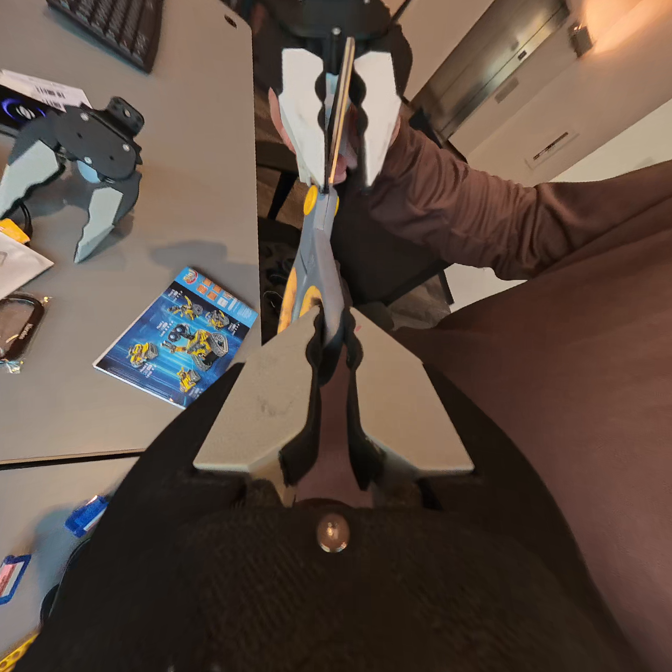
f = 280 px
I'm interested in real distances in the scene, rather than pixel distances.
[request] Determine the distance from the spot at <646, 72> to the spot at <609, 75>.
[reply] around 0.448 m
[request] Between the spot at <475, 483> and the spot at <594, 501>, which is nearer the lens?
[reply] the spot at <475, 483>
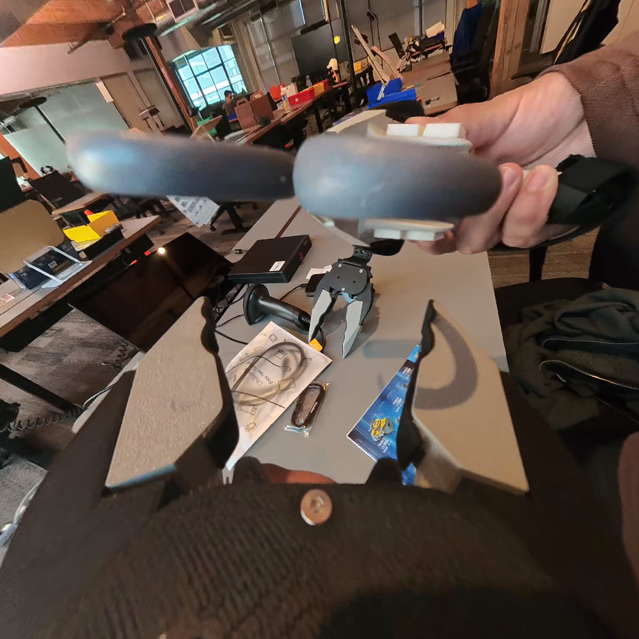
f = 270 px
[request] Determine the distance from the spot at <284, 127> to the spot at <227, 209>.
[reply] around 1.572 m
[request] Between the spot at <227, 209> and the spot at <506, 493>, which is nearer the lens?
[reply] the spot at <506, 493>
